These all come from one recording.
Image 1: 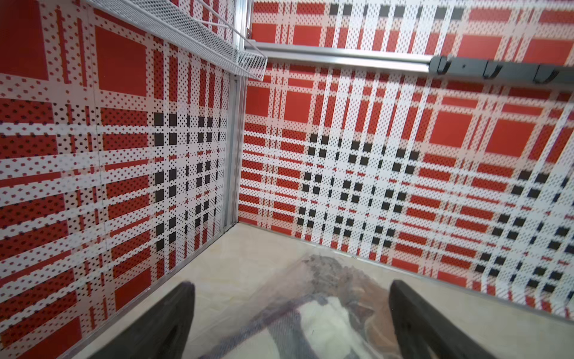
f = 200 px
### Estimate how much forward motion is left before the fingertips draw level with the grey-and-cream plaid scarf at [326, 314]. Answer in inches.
4 inches

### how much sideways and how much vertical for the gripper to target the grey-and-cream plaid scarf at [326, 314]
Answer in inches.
2 inches to the right; 7 inches down

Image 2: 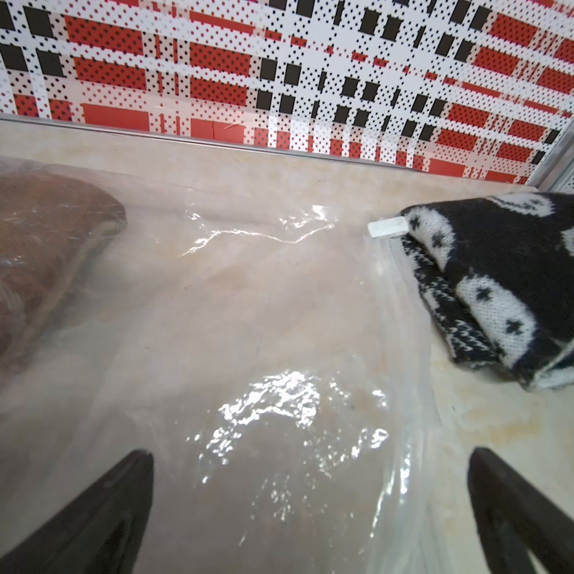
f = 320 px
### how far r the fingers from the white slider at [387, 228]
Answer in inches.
10 inches

